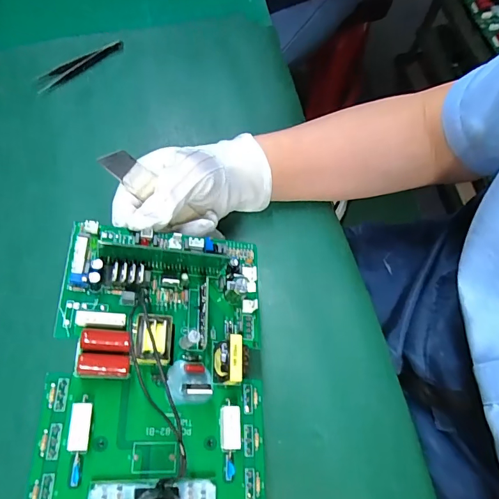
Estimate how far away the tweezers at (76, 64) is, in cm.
46.4
